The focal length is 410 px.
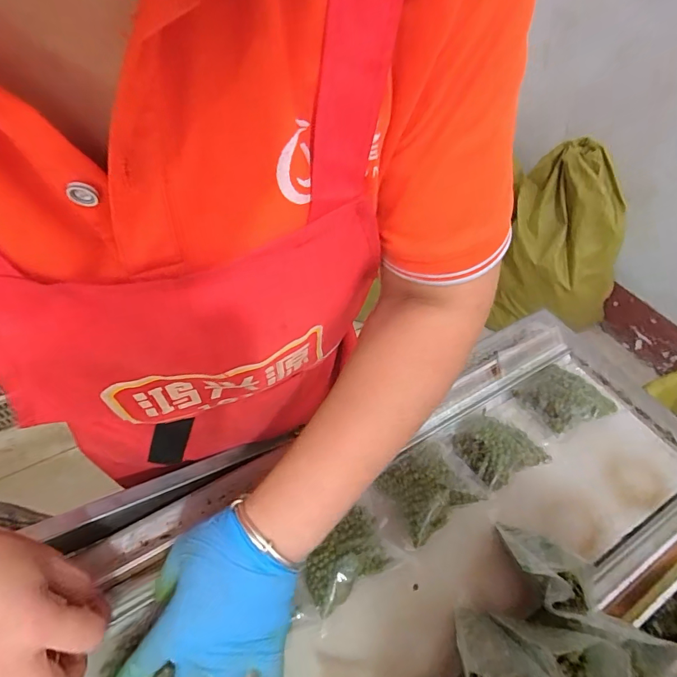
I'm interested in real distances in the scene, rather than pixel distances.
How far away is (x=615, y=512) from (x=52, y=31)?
53.5 cm

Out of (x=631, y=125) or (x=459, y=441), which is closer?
(x=459, y=441)

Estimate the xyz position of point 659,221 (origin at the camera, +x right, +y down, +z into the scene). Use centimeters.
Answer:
(105.5, -38.4, 135.5)

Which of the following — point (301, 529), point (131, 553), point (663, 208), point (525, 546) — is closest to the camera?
point (301, 529)

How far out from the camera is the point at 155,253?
0.18 meters

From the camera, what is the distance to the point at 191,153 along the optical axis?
16.9cm

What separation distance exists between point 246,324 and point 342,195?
85 millimetres

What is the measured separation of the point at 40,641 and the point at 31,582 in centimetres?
3.4

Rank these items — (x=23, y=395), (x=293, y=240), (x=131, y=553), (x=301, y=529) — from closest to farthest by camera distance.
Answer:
(x=293, y=240)
(x=23, y=395)
(x=301, y=529)
(x=131, y=553)

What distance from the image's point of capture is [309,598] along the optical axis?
1.099ft

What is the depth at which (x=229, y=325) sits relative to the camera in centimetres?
22.1

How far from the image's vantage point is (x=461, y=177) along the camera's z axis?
0.22 metres

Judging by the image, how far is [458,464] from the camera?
0.40 meters

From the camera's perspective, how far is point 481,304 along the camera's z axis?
0.901 feet

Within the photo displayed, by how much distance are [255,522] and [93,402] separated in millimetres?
126

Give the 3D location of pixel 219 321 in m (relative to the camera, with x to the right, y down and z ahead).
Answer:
(-0.062, -0.009, 0.216)

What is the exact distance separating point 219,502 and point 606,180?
1289 mm

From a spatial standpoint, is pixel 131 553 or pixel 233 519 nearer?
pixel 233 519

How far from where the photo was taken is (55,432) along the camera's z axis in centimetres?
133.9

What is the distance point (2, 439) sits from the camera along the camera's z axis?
1.26 meters

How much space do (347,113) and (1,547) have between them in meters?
0.33

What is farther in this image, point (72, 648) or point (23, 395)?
point (72, 648)

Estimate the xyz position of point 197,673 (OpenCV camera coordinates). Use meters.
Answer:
(-0.090, 0.214, 0.264)
